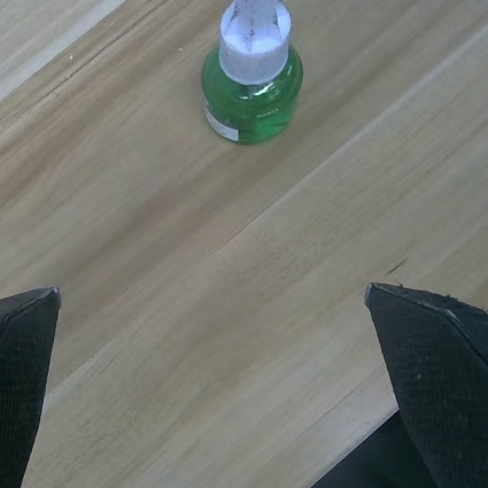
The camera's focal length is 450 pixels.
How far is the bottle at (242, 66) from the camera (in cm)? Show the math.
True size ≈ 4.2 cm
Opposite edges: (203, 66), (301, 66)
Size in the image = 301 − 203 = 98 px
Depth = focal length × true size ÷ size in the image = 450 × 4.2 ÷ 98 = 19.3 cm
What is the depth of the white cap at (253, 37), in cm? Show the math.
True size ≈ 2.5 cm
Opposite edges: (221, 37), (288, 37)
Size in the image = 288 − 221 = 67 px
Depth = focal length × true size ÷ size in the image = 450 × 2.5 ÷ 67 = 16.8 cm
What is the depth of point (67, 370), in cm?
22.4
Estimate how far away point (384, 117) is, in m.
0.22
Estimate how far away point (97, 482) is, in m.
0.21
